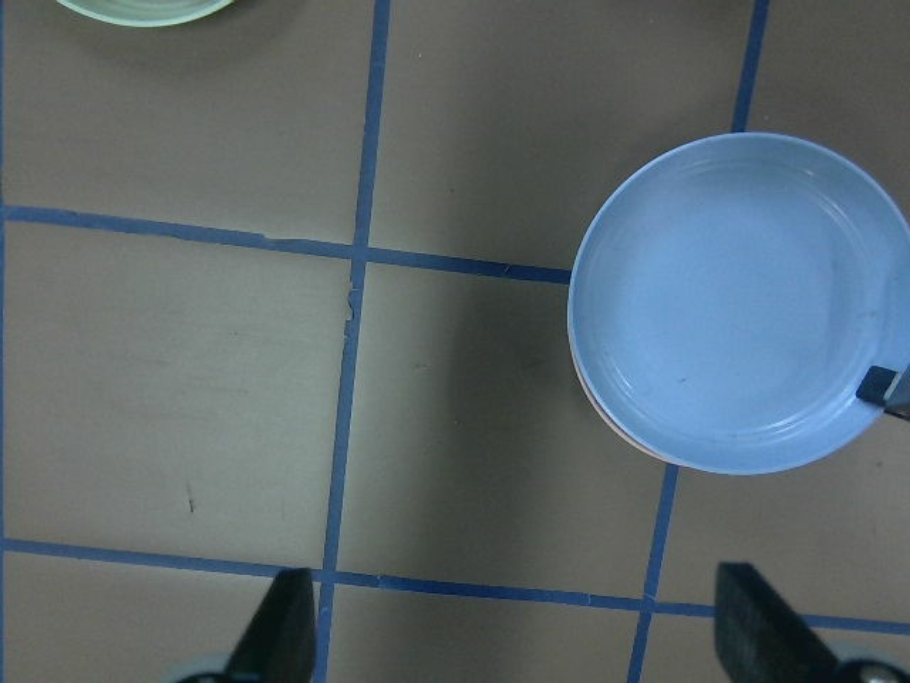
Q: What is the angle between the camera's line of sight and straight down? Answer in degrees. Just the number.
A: 10
